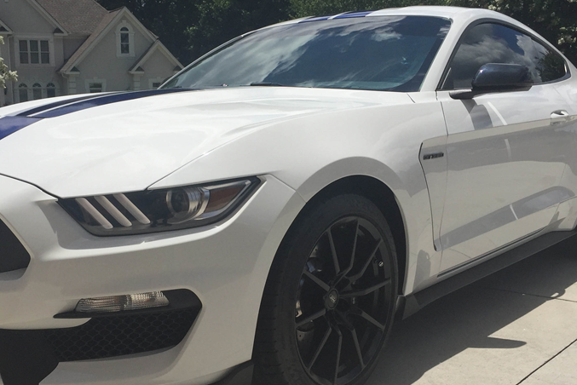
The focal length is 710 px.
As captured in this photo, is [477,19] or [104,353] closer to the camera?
[104,353]

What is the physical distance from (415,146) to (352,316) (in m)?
0.72

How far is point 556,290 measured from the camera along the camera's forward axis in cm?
421

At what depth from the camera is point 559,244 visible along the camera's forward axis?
16.5 ft

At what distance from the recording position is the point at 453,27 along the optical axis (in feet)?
11.4

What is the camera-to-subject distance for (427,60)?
328 cm

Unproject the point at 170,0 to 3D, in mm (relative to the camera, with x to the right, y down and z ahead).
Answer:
(-8806, -14240, 52726)

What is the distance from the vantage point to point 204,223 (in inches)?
81.1

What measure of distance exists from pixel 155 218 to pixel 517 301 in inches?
104

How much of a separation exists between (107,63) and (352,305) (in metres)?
36.3

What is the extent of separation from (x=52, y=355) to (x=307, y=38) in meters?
2.23

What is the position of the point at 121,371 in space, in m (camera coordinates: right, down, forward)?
(-0.49, 0.53, 2.05)

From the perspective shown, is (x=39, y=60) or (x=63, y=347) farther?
(x=39, y=60)

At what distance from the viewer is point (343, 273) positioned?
2.52 m

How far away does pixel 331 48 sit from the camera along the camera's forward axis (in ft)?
11.5

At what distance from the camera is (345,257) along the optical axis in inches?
100

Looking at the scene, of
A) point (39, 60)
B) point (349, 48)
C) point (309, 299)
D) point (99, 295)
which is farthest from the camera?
point (39, 60)

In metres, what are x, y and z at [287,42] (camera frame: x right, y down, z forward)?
(-0.01, -0.79, 3.76)

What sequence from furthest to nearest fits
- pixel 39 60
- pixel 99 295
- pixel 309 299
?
pixel 39 60, pixel 309 299, pixel 99 295

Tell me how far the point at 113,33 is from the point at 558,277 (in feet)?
115

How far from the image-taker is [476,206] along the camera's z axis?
10.5 feet

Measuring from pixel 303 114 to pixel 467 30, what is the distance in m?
1.38
